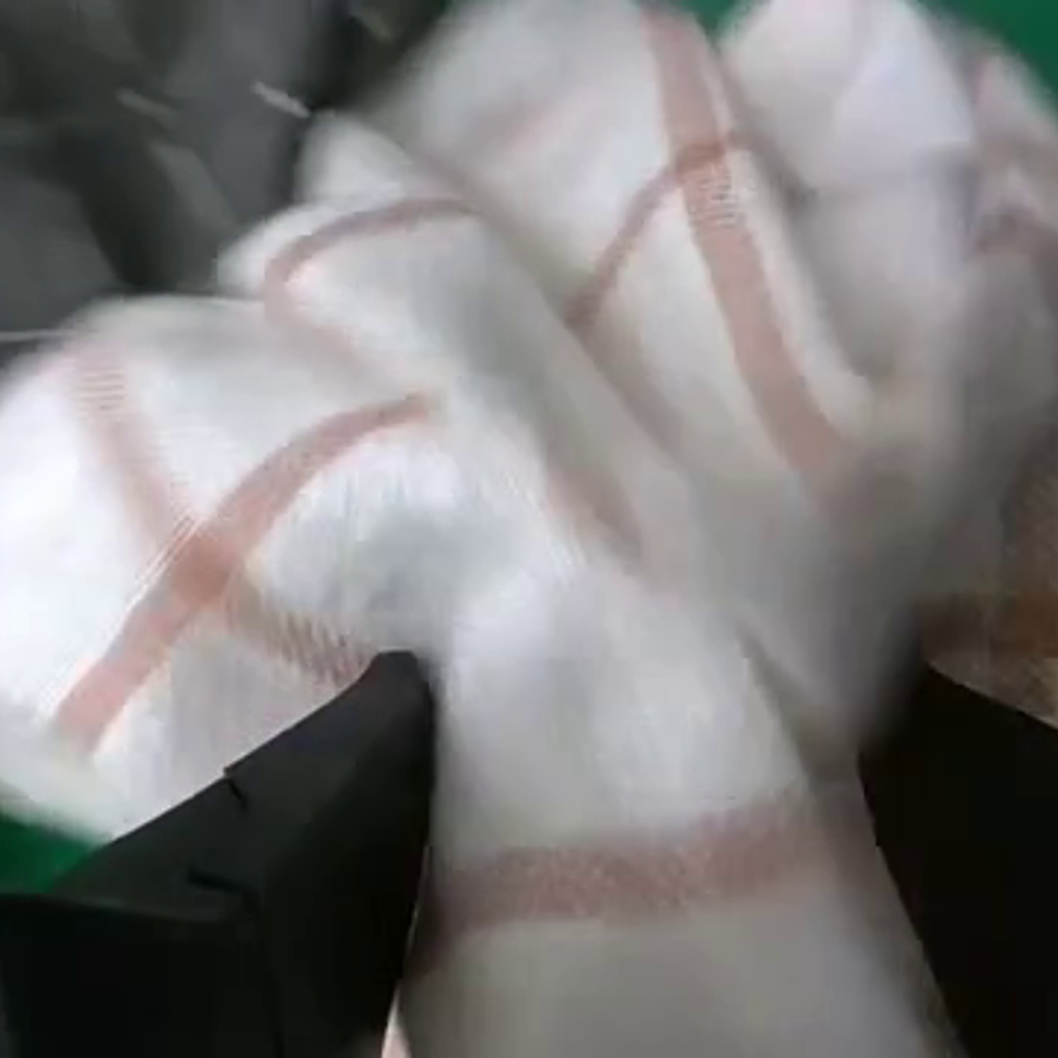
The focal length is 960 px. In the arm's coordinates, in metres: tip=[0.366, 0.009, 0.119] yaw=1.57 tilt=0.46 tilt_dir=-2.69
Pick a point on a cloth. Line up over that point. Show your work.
Cloth: pixel (659, 398)
Spot straight below the gripper: (643, 704)
Gap right in the picture ≈ 0.003 m
Gap up in the picture ≈ 0.036 m
Picture right, in the arm's axes = (cos(yaw), sin(yaw)) = (cos(1.57), sin(1.57)) = (0.001, 1.000)
Picture up, in the arm's axes = (-sin(yaw), cos(yaw)) = (-1.000, 0.001)
Move = gap right * picture right + gap up * picture up = 0.003 * (0.001, 1.000) + 0.036 * (-1.000, 0.001) = (-0.036, 0.003) m
Goal = tip + move = (0.366, 0.009) + (-0.036, 0.003) = (0.330, 0.012) m
Length of the move = sqrt((-0.036)^2 + 0.003^2) = 0.036 m
Lined up before the move (within 0.02 m)? 0.036 >= 0.02, so no
